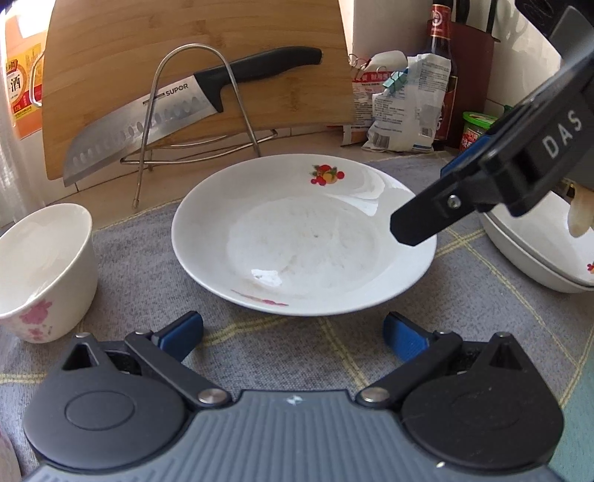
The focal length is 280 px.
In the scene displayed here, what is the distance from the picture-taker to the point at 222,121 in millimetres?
245

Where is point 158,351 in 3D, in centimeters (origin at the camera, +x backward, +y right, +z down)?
(-8.0, -4.5, 3.4)

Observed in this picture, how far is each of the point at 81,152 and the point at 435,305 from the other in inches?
13.15

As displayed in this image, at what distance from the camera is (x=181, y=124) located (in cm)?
23.1

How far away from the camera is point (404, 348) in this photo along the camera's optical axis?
0.112m

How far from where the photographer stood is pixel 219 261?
0.174 m

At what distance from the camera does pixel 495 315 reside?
15.0 centimetres

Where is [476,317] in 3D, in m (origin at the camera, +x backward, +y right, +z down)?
(-0.149, 0.120, 0.046)

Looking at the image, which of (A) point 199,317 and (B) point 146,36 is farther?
(B) point 146,36

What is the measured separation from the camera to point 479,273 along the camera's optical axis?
0.590 feet

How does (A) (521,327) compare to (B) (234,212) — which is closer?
(A) (521,327)

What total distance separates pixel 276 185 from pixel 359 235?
0.089 m

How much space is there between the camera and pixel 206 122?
0.241 metres

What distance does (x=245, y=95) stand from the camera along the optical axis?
243 millimetres

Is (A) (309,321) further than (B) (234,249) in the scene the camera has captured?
No

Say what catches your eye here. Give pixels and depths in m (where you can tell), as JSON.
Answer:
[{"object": "sauce bottle", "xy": [440, 27]}, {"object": "grey mat", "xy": [149, 267], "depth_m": 0.183}]

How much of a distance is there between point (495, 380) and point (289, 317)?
118 mm

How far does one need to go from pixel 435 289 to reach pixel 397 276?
46 millimetres
